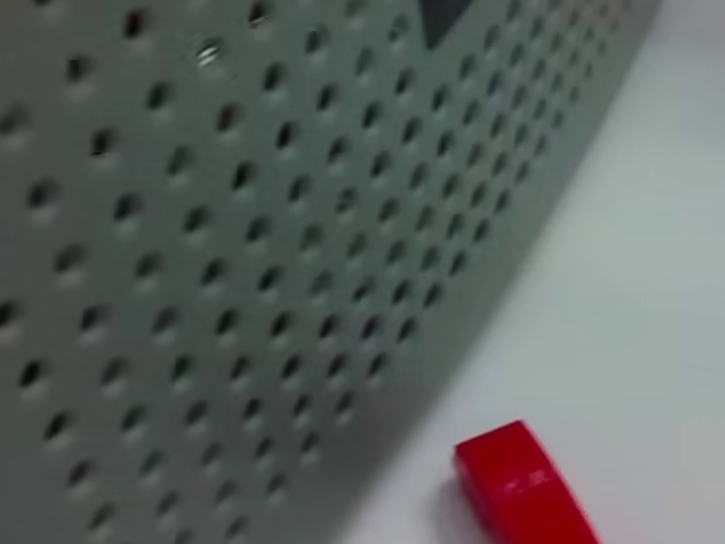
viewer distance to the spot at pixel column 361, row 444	22.6 cm.
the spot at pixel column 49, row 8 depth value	12.6 cm.
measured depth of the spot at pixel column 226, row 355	17.6 cm.
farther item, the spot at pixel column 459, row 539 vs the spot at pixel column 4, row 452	The spot at pixel column 459, row 539.
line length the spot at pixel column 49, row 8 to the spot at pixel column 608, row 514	15.8 cm.
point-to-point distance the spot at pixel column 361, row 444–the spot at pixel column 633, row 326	8.0 cm.
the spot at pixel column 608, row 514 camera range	23.6 cm.
